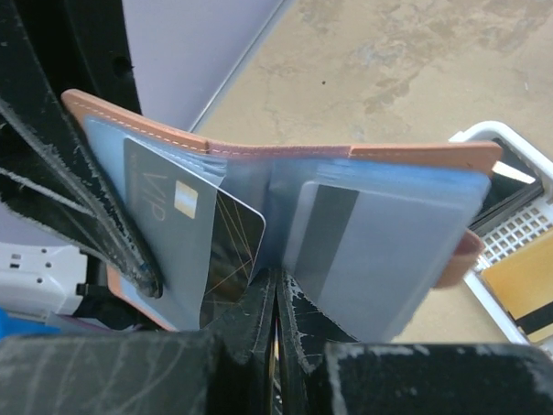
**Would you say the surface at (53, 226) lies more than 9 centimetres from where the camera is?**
Yep.

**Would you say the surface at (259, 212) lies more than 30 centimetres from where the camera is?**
Nope.

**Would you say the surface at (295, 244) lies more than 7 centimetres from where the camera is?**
Yep.

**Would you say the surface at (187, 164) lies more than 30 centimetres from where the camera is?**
Nope.

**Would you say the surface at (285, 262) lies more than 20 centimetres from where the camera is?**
Nope.

